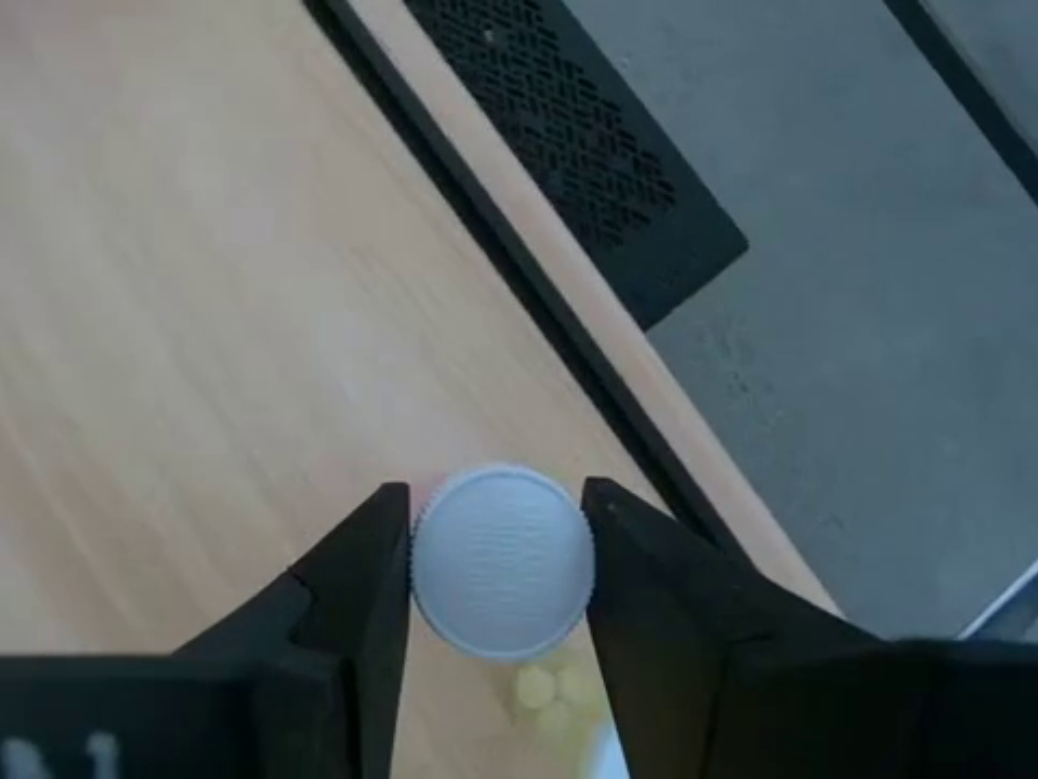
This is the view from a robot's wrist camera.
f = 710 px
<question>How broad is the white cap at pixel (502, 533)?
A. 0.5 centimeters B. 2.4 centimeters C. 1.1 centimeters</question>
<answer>B. 2.4 centimeters</answer>
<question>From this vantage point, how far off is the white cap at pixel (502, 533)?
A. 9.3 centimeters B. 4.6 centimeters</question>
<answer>A. 9.3 centimeters</answer>
